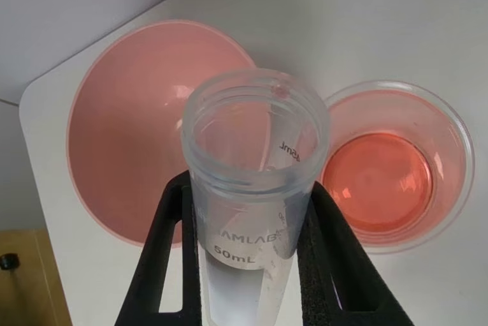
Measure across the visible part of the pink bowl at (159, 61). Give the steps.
Real span ≈ 14.4 cm
Edges: (84, 206), (199, 23)
Span in the image = √((199 − 84)² + (206 − 23)²) = 216 px
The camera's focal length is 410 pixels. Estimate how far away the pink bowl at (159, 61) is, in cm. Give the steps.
Depth = focal length × real span / span in the image = 410 × 14.4 / 216 = 27.3 cm
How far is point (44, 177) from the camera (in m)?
0.400
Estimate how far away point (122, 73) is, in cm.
30.2
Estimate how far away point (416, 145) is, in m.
0.276
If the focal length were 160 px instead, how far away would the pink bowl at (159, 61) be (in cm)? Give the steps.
Depth = focal length × real span / span in the image = 160 × 14.4 / 216 = 10.7 cm
